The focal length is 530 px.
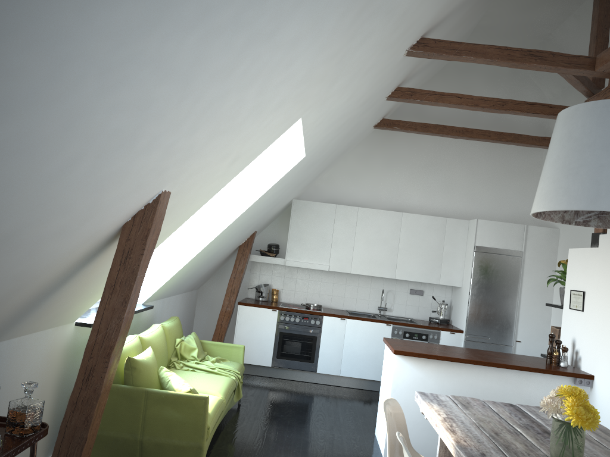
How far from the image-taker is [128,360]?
139 inches

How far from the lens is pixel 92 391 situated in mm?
2723

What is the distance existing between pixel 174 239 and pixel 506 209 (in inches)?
190

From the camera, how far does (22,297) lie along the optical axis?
2.54 metres

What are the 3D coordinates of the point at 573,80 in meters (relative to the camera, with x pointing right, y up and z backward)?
(2.46, 1.36, -4.84)

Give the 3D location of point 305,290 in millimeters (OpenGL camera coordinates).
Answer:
(13, -892, -7569)

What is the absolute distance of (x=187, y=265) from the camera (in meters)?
5.27

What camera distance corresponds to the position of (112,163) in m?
2.06

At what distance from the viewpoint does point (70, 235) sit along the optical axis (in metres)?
2.35

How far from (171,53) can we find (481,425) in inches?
100

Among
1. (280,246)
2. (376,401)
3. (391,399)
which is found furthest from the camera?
(280,246)

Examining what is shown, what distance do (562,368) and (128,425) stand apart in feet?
11.8

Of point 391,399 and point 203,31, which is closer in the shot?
point 203,31

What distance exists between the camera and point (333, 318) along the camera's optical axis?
6.80 m

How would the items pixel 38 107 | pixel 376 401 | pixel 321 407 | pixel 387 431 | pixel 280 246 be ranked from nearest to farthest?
1. pixel 38 107
2. pixel 387 431
3. pixel 321 407
4. pixel 376 401
5. pixel 280 246

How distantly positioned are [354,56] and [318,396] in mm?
4125

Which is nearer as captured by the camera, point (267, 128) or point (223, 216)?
point (267, 128)

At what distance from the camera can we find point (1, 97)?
1.29m

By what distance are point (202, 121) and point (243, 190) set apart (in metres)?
2.78

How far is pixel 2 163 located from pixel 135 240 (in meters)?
1.27

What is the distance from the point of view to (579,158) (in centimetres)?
234

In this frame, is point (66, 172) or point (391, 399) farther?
point (391, 399)

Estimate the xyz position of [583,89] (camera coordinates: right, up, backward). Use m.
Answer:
(2.65, 1.32, -5.02)
